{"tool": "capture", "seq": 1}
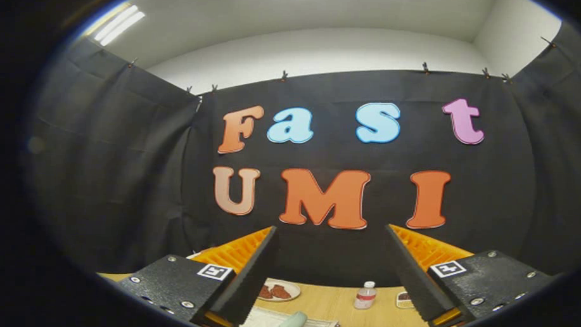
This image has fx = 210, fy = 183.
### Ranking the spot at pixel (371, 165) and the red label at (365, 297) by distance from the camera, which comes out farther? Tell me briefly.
The spot at pixel (371, 165) is deeper.

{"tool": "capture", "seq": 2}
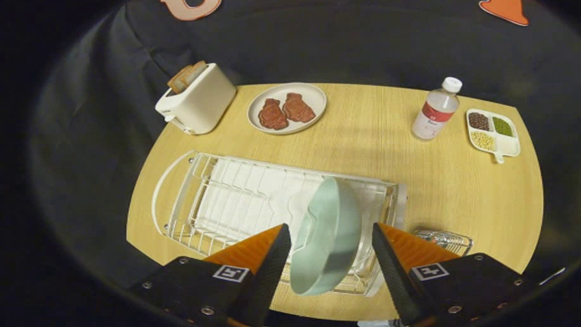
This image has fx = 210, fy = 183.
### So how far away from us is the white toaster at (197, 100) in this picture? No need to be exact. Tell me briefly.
About 44 cm from the camera.

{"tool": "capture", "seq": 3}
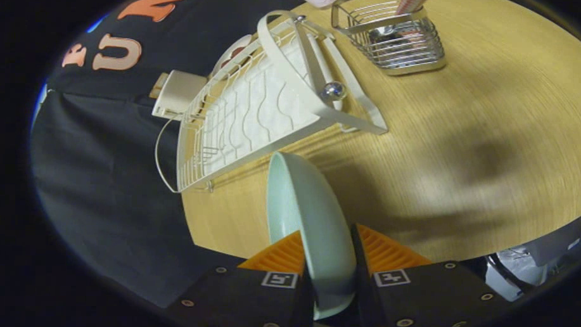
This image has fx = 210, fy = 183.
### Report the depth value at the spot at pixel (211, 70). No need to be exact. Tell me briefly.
Estimated at 69 cm.

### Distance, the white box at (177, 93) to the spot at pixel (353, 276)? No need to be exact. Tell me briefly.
roughly 66 cm

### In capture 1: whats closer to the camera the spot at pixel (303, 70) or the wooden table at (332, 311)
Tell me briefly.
The wooden table at (332, 311) is nearer the lens.

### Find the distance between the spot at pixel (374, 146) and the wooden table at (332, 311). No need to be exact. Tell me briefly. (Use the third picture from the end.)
Close to 70 cm.

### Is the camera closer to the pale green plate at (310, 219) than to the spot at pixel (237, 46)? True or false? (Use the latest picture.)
True

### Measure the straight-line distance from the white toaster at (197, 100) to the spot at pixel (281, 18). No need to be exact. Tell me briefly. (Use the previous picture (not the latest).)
Somewhere around 30 cm.

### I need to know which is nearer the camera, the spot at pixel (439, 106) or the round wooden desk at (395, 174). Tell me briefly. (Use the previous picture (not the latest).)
Going with the spot at pixel (439, 106).

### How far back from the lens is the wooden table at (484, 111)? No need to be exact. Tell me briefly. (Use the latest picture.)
I'd say 12 cm.

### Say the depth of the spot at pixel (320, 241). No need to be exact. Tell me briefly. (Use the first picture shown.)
It's roughly 71 cm from the lens.

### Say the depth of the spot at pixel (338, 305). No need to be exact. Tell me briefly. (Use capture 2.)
I'd say 27 cm.

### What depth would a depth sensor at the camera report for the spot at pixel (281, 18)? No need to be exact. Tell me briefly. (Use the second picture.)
Depth: 38 cm.

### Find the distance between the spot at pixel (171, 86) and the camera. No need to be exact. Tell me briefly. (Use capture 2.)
That's 42 cm.

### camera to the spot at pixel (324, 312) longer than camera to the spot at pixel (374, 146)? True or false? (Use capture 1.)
False

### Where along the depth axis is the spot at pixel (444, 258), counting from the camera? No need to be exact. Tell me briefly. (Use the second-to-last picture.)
Roughly 8 cm from the viewpoint.

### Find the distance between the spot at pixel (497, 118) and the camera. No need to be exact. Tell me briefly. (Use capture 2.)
The spot at pixel (497, 118) sits about 30 cm away.

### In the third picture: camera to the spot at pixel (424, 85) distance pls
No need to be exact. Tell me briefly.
Looks like 15 cm.

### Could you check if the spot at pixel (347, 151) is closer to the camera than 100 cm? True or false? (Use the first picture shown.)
True

